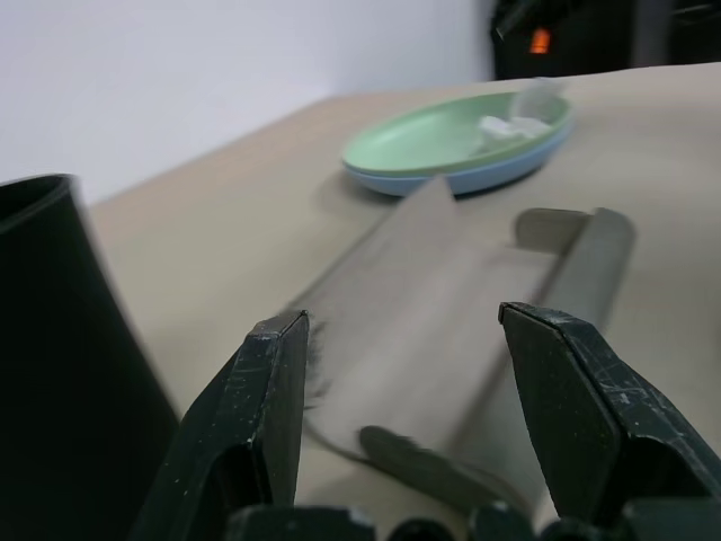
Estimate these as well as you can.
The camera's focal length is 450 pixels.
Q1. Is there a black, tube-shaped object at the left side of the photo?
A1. Yes, a black tube-shaped object stands at the left side.

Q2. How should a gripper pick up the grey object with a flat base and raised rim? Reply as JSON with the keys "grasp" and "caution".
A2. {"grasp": "pinch one of the raised walls with a jaw on each side", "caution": "lift slowly so it does not tip or swing"}

Q3. Looking at this photo, would you say point [496, 287] is nearer to the camera than point [287, 324]? Reply YES or NO.
A3. NO

Q4. From this vantage point, how far off is point [540, 241]? No need to be exact. Say it as you would aloud.
A4. twenty-six centimetres

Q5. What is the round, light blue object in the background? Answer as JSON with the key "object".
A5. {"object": "plate"}

Q6. The light blue plate @ [496, 175] and point [592, 393]: which of them is farther from the lens?
A6. the light blue plate @ [496, 175]

